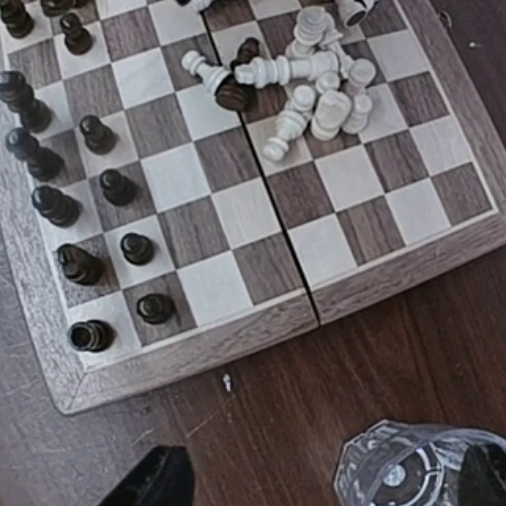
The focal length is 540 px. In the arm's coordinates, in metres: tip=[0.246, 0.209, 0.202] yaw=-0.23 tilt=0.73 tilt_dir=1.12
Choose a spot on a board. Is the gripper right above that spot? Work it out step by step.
Board: pixel (271, 251)
Going straight down, the gripper lands at: (254, 394)
Gap right in the image ≈ 0.006 m
Gap up in the image ≈ 0.074 m
Image right, in the arm's axes = (cos(yaw), sin(yaw)) = (cos(-0.23), sin(-0.23)) = (0.974, -0.228)
Image up, in the arm's axes = (-sin(yaw), cos(yaw)) = (0.228, 0.974)
Move = gap right * image right + gap up * image up = 0.006 * (0.974, -0.228) + 0.074 * (0.228, 0.974) = (0.023, 0.071) m
New position = tip + move = (0.246, 0.209) + (0.023, 0.071) = (0.269, 0.280) m
Distance to move = sqrt(0.023^2 + 0.071^2) = 0.075 m
Lined up (within 0.02 m)? 0.075 >= 0.02, so no
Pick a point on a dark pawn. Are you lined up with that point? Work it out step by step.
Dark pawn: pixel (54, 207)
Going straight down, the gripper lands at: (254, 394)
Gap right in the image ≈ -0.099 m
Gap up in the image ≈ 0.086 m
Image right, in the arm's axes = (cos(yaw), sin(yaw)) = (cos(-0.23), sin(-0.23)) = (0.974, -0.228)
Image up, in the arm's axes = (-sin(yaw), cos(yaw)) = (0.228, 0.974)
Move = gap right * image right + gap up * image up = -0.099 * (0.974, -0.228) + 0.086 * (0.228, 0.974) = (-0.077, 0.106) m
New position = tip + move = (0.246, 0.209) + (-0.077, 0.106) = (0.169, 0.315) m
Distance to move = sqrt((-0.077)^2 + 0.106^2) = 0.131 m
Lined up (within 0.02 m)? 0.131 >= 0.02, so no
